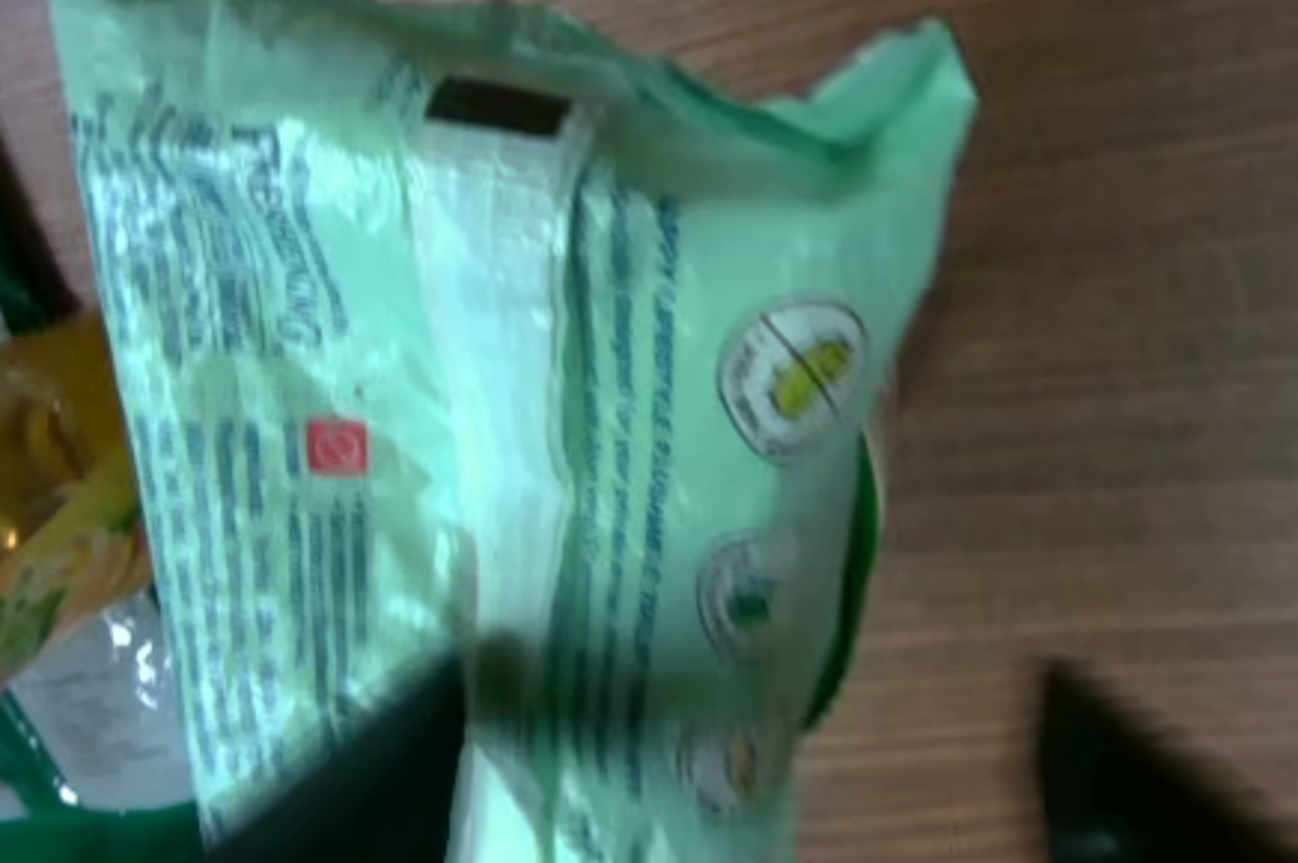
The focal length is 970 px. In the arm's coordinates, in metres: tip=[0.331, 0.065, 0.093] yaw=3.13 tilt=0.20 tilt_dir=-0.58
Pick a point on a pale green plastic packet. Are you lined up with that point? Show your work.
Pale green plastic packet: pixel (510, 284)
Going straight down, the gripper lands at: (747, 700)
Error right in the picture ≈ -0.015 m
Error up in the picture ≈ 0.045 m
Picture right, in the arm's axes = (cos(yaw), sin(yaw)) = (cos(3.13), sin(3.13)) = (-1.000, 0.012)
Picture up, in the arm's axes = (-sin(yaw), cos(yaw)) = (-0.012, -1.000)
Move = error right * picture right + error up * picture up = -0.015 * (-1.000, 0.012) + 0.045 * (-0.012, -1.000) = (0.014, -0.045) m
Goal = tip + move = (0.331, 0.065) + (0.014, -0.045) = (0.345, 0.020) m
Distance to move = sqrt(0.014^2 + (-0.045)^2) = 0.047 m
Lined up (within 0.02 m)? 0.047 >= 0.02, so no
